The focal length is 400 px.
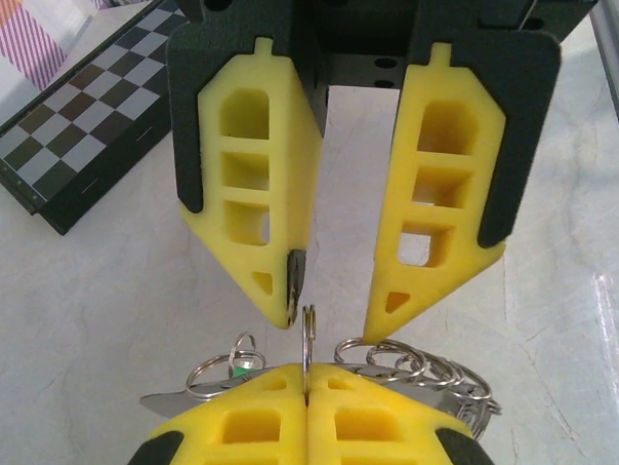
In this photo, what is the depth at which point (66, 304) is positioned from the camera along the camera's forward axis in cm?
37.2

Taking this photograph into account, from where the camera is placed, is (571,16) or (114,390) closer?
(571,16)

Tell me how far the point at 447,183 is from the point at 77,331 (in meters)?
0.371

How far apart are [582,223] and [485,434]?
0.547 feet

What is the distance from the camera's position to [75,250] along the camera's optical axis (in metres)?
0.405

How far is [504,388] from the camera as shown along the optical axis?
0.250m

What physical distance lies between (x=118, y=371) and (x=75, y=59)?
53.2cm

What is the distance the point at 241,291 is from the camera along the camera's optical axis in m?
0.333

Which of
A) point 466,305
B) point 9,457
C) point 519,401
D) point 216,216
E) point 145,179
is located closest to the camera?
point 216,216

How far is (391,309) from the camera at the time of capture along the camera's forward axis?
9.1cm

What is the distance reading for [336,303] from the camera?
0.308 m

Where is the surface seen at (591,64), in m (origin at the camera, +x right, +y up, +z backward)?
(0.256, 0.152, -0.365)

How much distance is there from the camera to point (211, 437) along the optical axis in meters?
0.064

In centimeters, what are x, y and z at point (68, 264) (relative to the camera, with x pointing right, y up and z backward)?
(-24.2, -3.2, -39.8)

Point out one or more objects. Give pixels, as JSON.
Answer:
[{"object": "keyring", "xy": [308, 342]}, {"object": "green key", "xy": [244, 366]}]

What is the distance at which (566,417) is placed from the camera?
9.27 inches

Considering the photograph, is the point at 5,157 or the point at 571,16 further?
the point at 5,157

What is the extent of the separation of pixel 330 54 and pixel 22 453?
37.3 cm
